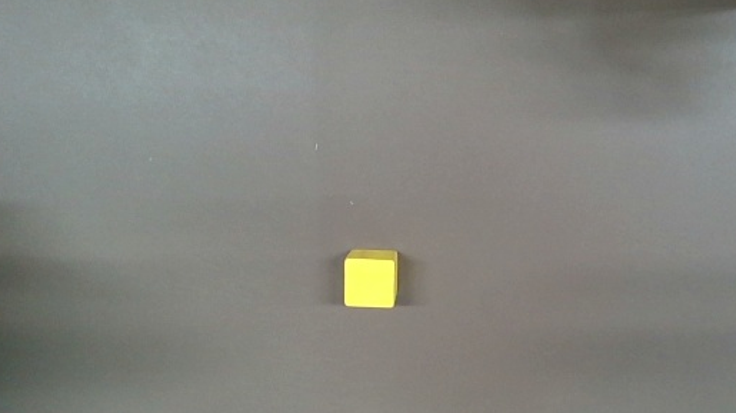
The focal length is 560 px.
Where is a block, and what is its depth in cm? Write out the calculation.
Pixel: (370, 279)
Edges: (371, 249), (371, 307)
Size in the image = 307 - 249 = 58 px
Real size: about 5.9 cm
Distance = focal length * real size / size in the image = 560 * 5.9 / 58 = 57.0 cm
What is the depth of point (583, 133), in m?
0.567
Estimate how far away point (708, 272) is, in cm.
59.5
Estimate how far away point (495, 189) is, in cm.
57.7
